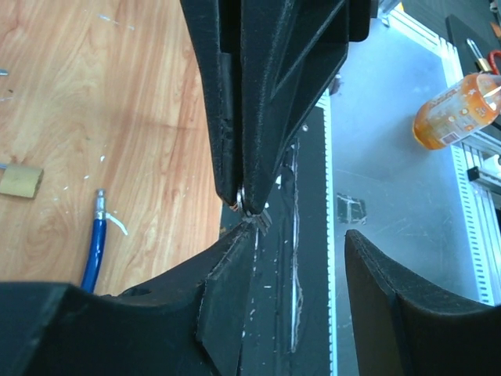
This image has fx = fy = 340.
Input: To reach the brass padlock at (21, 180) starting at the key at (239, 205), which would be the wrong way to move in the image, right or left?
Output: right
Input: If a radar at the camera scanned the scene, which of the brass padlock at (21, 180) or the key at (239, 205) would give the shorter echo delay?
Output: the key
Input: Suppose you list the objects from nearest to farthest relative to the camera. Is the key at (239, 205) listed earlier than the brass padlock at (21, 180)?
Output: yes
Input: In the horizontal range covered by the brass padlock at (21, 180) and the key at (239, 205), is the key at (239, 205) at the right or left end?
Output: right
